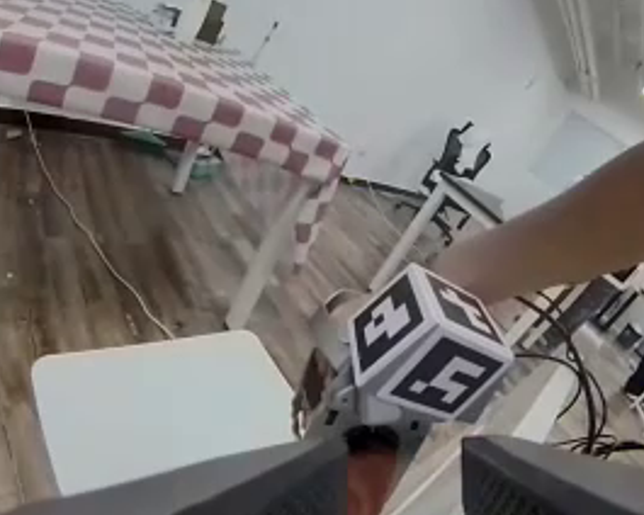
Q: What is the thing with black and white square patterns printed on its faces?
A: A marker cube
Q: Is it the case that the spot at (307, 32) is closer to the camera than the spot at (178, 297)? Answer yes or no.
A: No
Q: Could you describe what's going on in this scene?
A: The view is tilted and shows a room with a wood-look floor and pale walls, with furniture around the edges. A person's arm reaches in from the right toward a device topped by a cube with black and white markers. Two dark gripper fingers show at the bottom edge.
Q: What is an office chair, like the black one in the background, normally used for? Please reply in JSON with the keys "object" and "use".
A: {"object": "office chair", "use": "sitting at a desk or table"}
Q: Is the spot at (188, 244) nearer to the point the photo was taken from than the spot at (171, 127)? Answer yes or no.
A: No
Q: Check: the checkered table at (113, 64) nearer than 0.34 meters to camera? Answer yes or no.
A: No
